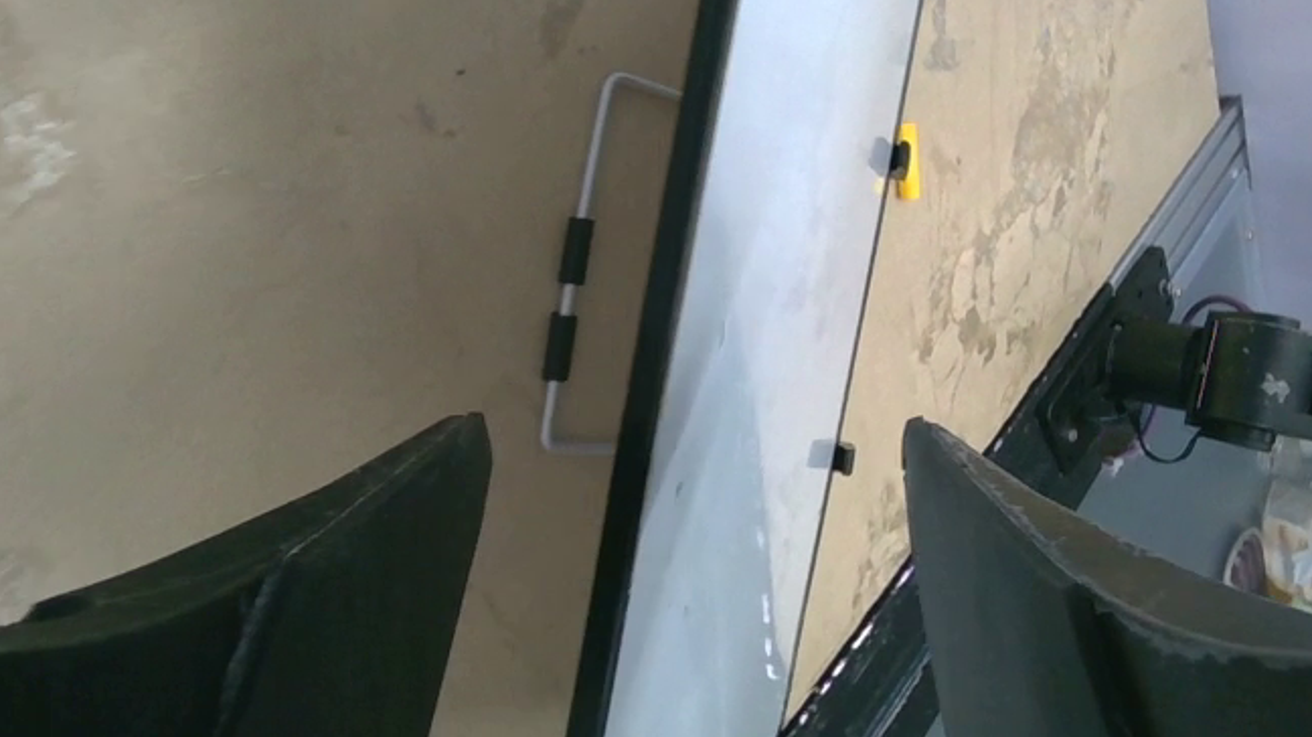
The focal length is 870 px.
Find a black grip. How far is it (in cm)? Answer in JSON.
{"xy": [561, 329], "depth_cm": 34.1}
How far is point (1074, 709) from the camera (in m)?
0.075
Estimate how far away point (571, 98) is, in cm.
33.3
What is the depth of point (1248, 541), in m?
0.938
